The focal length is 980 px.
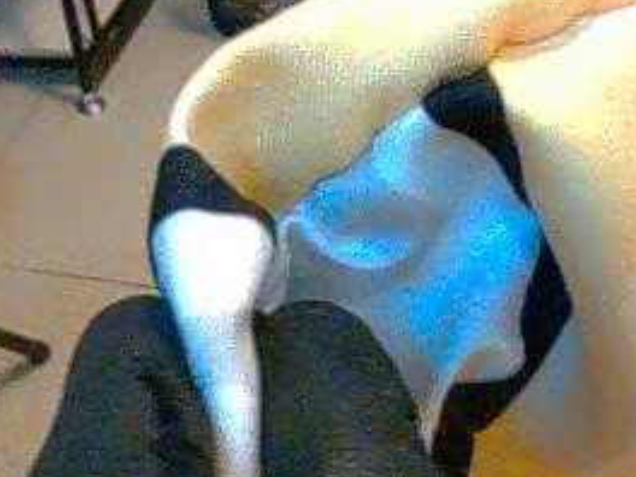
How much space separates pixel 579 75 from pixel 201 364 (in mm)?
43

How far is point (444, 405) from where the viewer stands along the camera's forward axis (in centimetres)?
10.2

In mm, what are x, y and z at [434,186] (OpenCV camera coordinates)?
(11, -5, 96)

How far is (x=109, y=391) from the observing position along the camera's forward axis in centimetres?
7.1

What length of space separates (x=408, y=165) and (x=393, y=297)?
1.3 cm

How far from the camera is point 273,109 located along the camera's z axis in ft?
0.315

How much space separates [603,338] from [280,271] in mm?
31

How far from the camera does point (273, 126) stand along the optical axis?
96 mm

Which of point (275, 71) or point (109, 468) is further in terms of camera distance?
point (275, 71)

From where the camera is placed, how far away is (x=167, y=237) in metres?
0.087

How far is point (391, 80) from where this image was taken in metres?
0.093

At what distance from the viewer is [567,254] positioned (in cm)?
9.6

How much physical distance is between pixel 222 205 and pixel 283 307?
12 millimetres

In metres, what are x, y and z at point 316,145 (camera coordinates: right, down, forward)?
(0.000, -0.009, 0.097)

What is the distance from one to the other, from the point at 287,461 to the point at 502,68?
0.043 meters

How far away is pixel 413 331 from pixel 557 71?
0.089 ft

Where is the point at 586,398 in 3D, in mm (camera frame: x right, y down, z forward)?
(26, 16, 103)

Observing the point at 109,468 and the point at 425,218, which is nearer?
the point at 109,468

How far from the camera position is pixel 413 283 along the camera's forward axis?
9.8 cm

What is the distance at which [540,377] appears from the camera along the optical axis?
0.103 metres
